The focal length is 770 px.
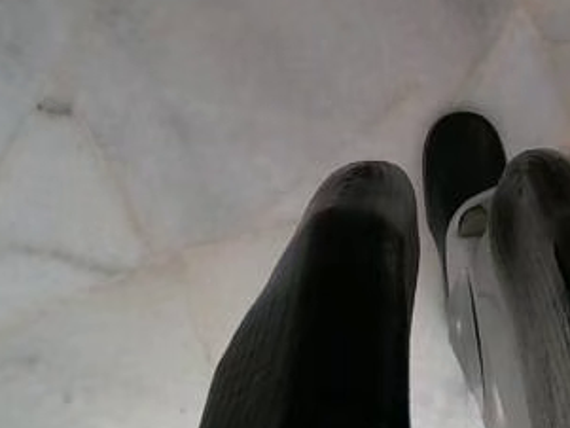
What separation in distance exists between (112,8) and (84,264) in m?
0.223

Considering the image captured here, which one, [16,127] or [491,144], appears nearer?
[491,144]

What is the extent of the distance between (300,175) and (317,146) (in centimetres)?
2.8

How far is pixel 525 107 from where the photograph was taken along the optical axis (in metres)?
0.623

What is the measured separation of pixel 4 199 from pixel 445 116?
391mm

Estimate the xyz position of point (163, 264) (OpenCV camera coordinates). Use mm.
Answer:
(-102, 42, 695)

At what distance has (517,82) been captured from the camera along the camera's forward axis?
0.622 metres

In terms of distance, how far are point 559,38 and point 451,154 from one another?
135mm

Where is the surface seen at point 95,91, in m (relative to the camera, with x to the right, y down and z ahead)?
(-0.163, -0.107, 0.691)

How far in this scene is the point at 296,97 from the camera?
0.657 m

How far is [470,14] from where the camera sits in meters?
0.623

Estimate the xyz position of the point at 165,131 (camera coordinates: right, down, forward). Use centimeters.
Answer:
(-10.1, -7.2, 68.2)

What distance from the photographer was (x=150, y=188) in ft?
2.264

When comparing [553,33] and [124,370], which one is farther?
[124,370]

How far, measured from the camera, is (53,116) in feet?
2.297

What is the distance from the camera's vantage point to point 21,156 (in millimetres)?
710

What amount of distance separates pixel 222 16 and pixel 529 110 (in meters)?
0.274

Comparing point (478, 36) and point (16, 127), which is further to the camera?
point (16, 127)

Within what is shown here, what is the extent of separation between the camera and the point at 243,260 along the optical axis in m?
0.681

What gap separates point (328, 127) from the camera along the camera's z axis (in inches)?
25.78

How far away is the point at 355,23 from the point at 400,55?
0.047 metres
